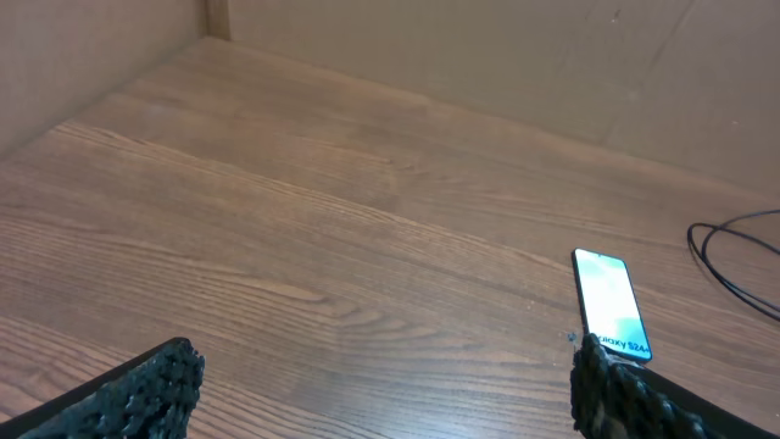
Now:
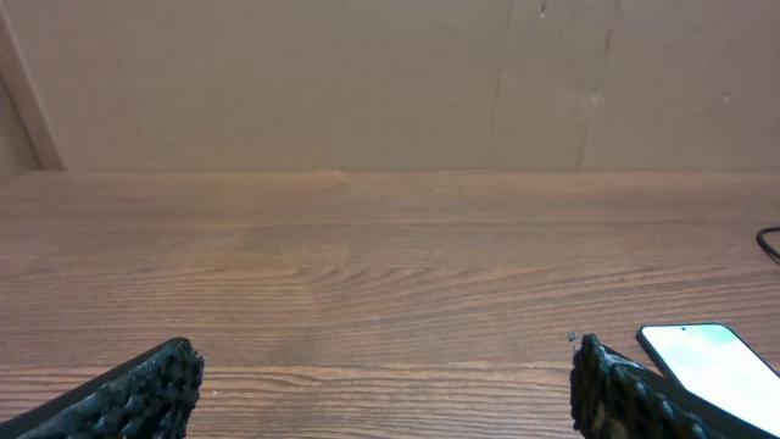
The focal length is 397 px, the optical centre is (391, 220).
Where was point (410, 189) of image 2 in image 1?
[471, 125]
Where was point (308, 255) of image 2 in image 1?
[396, 153]
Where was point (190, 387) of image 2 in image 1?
on the gripper
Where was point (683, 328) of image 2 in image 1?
[599, 255]
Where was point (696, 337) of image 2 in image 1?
[604, 262]
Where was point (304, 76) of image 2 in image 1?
[420, 19]
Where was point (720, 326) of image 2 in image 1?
[621, 261]
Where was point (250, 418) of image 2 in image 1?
[360, 227]
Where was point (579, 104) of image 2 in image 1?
[618, 96]
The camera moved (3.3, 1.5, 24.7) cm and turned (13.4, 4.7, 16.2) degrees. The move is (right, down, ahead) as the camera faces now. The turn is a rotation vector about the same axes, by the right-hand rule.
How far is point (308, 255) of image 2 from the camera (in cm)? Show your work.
Same point in image 1: (396, 153)
Lens distortion: small
Corrected for the turn = (396, 153) rotated by (-13.4, -4.7, -16.2) degrees = (358, 251)
Shift in x = 358 - 308 = 50 px
Pixels from centre = 358 - 391 = -33 px
Depth = (focal length * move right - pixels from centre * move ahead) / shift = (397 * 3.3 - (-33) * 24.7) / 50 = (1310.1 - (-815.1)) / 50 = 2125.2 / 50 = 42.5 cm
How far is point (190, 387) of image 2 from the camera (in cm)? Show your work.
Same point in image 1: it moves with the camera, so can't triangulate
Depth by eye ~ 9.2 cm
